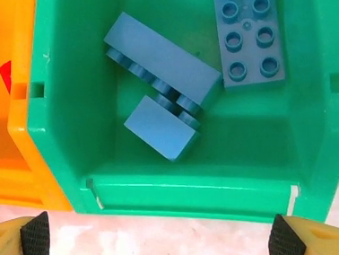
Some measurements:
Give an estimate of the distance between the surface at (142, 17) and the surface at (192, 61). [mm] About 61 millimetres apart.
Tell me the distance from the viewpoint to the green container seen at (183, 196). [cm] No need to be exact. 17 centimetres, roughly.
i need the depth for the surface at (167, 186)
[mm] About 164 millimetres from the camera.
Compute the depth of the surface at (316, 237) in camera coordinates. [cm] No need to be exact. Its depth is about 8 centimetres.
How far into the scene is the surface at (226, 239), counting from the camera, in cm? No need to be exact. About 20 centimetres.
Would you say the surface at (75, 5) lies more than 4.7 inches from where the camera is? yes
